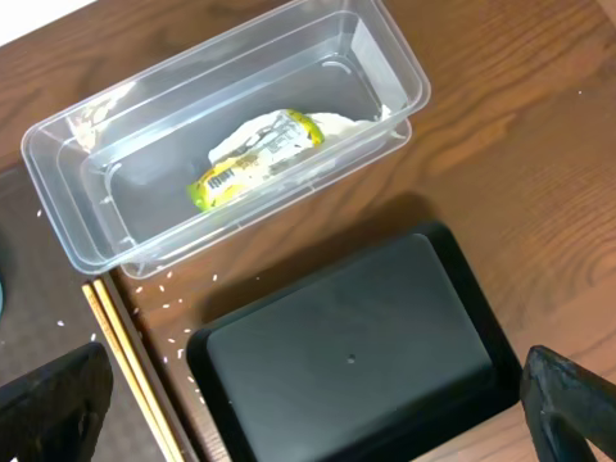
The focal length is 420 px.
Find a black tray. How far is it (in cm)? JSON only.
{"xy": [361, 365], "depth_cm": 40.6}
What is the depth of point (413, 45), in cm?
45.3
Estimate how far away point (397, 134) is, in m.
0.43
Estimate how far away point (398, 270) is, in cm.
41.8
